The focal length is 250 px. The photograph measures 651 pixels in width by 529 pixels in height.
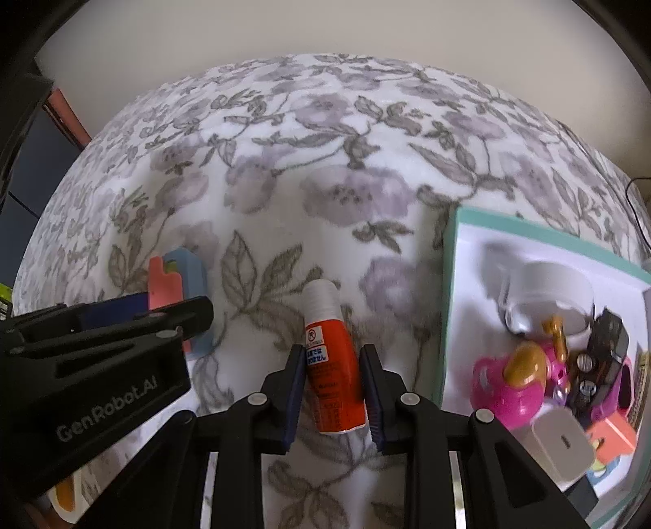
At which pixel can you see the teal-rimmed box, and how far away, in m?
(447, 285), 0.113 m

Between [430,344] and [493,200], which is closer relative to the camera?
[430,344]

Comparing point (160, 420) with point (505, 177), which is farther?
point (505, 177)

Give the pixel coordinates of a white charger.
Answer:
(560, 452)

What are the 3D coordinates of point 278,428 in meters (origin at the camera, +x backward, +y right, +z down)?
(-0.070, -0.016, 0.045)

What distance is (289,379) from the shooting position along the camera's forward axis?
9.1cm

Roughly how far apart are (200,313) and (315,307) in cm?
6.2

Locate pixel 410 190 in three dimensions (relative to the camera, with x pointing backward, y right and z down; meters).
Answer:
(-0.158, 0.055, -0.066)

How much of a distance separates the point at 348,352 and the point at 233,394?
2.82 inches

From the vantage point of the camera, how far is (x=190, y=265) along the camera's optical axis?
0.441 ft

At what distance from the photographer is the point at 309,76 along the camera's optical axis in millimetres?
241

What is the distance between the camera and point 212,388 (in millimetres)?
128

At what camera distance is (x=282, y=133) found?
0.635ft

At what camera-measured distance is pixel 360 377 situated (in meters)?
0.108

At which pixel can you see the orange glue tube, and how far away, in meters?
(332, 366), 0.107 meters

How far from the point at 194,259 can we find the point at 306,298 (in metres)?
0.077

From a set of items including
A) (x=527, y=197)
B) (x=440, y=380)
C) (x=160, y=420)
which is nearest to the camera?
(x=440, y=380)

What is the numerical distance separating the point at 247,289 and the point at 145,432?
133mm

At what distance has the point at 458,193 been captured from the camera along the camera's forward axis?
154mm

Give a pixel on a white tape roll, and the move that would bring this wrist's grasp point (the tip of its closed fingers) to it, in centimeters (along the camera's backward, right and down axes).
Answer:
(545, 293), offset (4.4, 10.0, -3.3)

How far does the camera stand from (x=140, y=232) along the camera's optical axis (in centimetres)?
17.6
